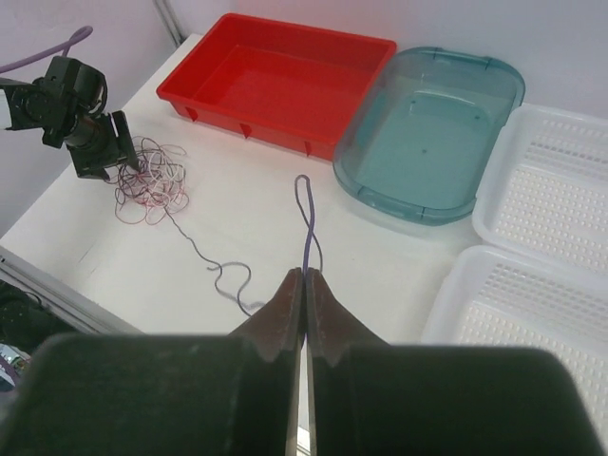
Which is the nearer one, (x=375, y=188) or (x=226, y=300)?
(x=226, y=300)

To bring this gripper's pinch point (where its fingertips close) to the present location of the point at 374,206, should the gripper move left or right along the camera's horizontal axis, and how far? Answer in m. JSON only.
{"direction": "right", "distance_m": 0.112}

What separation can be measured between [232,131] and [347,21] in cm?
33.5

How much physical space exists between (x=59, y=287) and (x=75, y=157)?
24.1 centimetres

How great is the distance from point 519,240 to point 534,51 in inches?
13.56

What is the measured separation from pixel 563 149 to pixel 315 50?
1.789ft

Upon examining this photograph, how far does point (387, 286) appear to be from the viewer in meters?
0.591

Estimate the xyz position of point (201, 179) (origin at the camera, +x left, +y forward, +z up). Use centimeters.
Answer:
(20.8, 75.1, 10.7)

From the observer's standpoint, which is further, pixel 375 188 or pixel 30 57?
pixel 30 57

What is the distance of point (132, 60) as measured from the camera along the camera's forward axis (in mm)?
963

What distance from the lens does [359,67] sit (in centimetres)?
82.0

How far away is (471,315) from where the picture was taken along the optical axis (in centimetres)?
54.2

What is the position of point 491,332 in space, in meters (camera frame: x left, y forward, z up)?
(-0.269, 0.527, -0.145)

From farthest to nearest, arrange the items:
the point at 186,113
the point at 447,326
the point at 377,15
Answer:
1. the point at 186,113
2. the point at 377,15
3. the point at 447,326

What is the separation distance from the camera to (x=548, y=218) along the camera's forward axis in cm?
59.8

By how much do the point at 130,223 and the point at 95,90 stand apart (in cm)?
25.0

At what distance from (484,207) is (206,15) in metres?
0.846

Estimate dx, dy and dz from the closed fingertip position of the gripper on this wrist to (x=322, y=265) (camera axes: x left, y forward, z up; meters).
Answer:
(-0.032, 0.474, -0.039)

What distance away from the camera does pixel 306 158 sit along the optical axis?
0.739m

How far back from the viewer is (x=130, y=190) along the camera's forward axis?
76.0 cm

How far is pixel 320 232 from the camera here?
2.145 feet

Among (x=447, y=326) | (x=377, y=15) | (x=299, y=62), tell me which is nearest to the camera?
(x=447, y=326)

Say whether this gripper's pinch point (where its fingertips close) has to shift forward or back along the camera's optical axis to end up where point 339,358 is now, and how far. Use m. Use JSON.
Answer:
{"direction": "back", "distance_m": 0.111}

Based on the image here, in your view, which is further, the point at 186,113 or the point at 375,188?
the point at 186,113

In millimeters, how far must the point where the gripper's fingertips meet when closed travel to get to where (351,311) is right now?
449

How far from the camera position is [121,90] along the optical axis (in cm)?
96.5

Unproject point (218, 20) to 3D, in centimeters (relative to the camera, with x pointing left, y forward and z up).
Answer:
(21.7, 93.8, 54.0)
